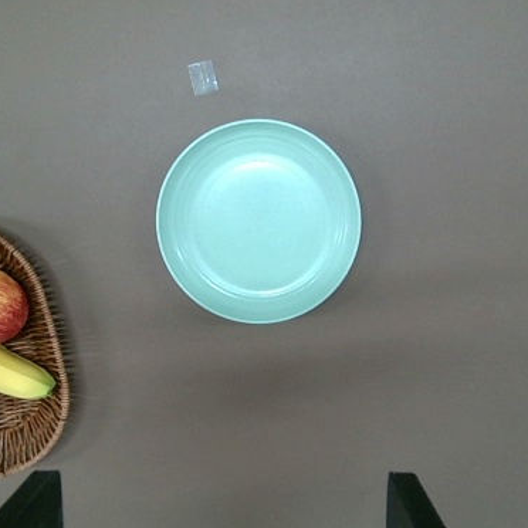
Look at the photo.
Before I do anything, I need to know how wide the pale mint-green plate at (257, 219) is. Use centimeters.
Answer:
Just about 19.8 centimeters.
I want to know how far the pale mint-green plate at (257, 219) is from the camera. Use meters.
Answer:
Depth: 0.548 meters.
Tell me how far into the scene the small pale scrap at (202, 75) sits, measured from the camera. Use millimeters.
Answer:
It's roughly 530 millimeters from the lens.
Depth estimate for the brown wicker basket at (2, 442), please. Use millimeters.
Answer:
It's about 596 millimeters away.
